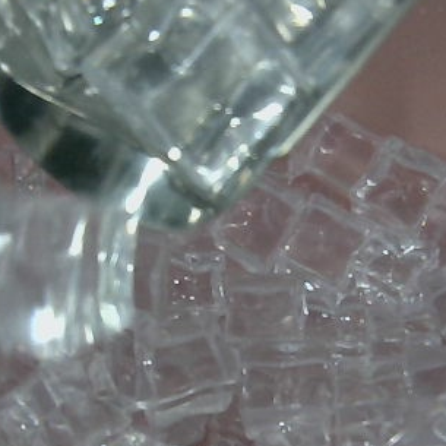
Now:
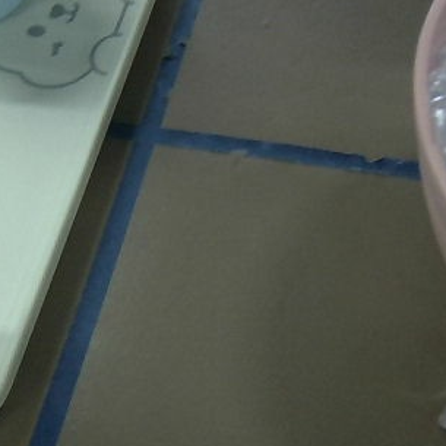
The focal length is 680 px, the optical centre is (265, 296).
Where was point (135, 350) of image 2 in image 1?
out of view
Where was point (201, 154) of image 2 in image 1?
out of view
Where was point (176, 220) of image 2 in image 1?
out of view
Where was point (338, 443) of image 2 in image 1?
out of view
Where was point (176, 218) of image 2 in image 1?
out of view
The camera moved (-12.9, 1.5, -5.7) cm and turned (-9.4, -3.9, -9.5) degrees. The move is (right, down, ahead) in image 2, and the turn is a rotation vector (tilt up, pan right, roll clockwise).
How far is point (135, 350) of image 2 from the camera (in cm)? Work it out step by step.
Same point in image 1: out of view, so can't triangulate
Depth by eye ~ 26.5 cm
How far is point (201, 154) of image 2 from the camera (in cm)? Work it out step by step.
Same point in image 1: out of view, so can't triangulate
Depth by eye ~ 30.8 cm
